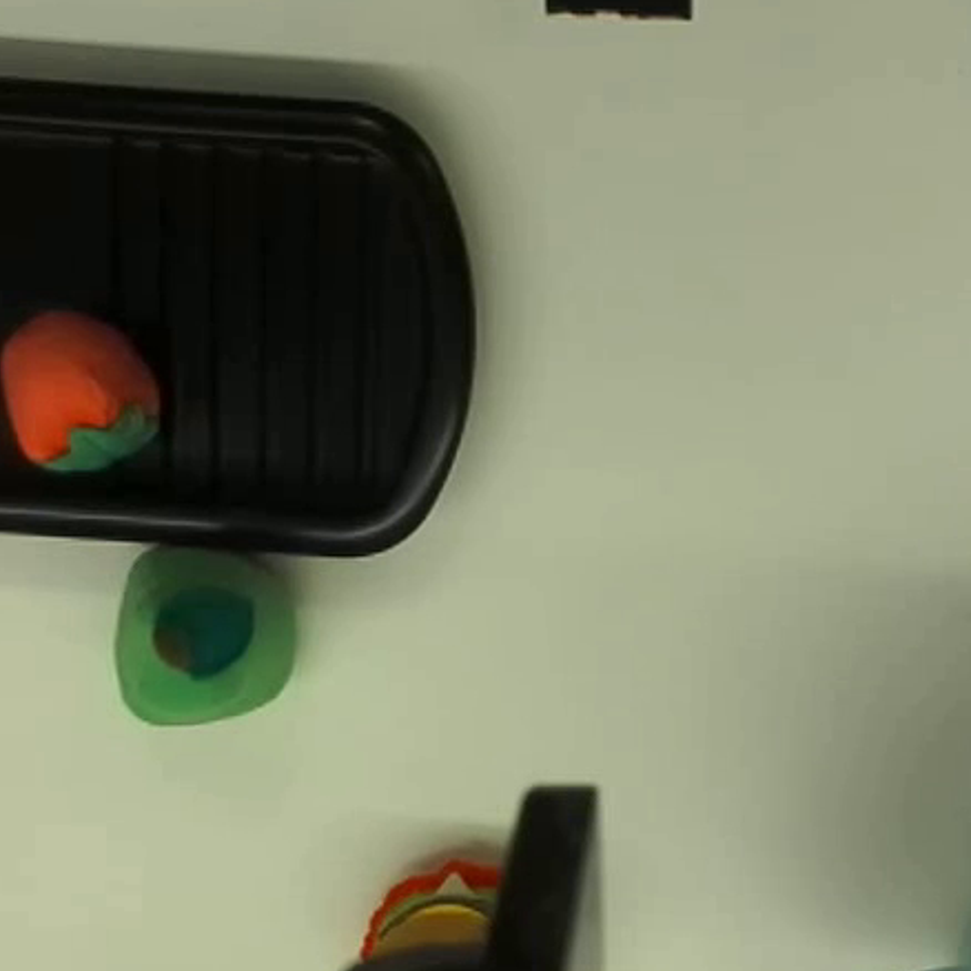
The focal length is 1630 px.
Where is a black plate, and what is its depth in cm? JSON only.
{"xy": [309, 307], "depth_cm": 56.9}
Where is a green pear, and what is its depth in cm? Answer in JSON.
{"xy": [209, 637], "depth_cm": 53.4}
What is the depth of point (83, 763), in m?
0.62
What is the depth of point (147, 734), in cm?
62.0
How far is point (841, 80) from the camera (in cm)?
55.2
